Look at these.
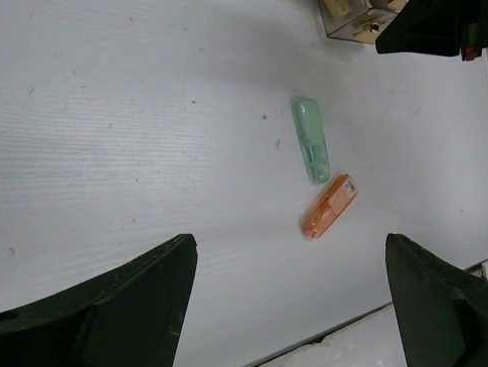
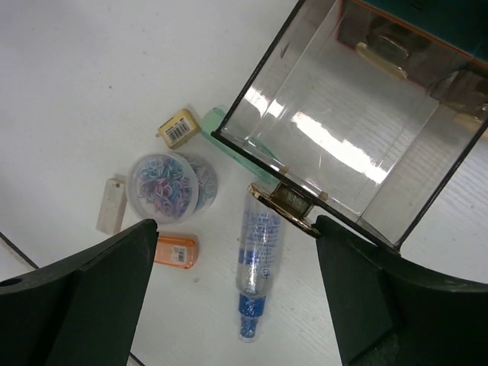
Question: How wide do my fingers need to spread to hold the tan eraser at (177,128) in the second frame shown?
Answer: Just about 0.9 inches.

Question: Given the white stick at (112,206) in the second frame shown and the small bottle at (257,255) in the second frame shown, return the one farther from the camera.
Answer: The farther one is the white stick.

